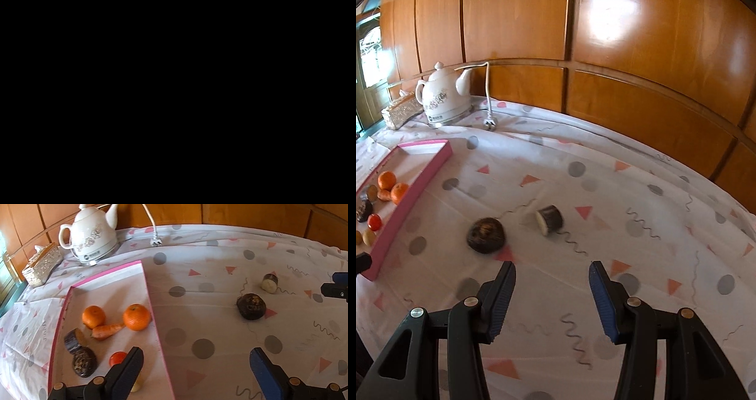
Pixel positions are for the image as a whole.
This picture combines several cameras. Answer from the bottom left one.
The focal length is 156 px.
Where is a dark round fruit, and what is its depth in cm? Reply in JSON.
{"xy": [251, 305], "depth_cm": 23.0}
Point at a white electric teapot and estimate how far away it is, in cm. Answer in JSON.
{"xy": [92, 240], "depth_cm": 33.9}
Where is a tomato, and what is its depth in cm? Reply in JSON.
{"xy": [117, 358], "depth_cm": 16.7}
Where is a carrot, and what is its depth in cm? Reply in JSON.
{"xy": [106, 331], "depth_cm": 20.4}
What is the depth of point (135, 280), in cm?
30.5
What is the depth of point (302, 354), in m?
0.19
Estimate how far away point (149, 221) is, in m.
0.46
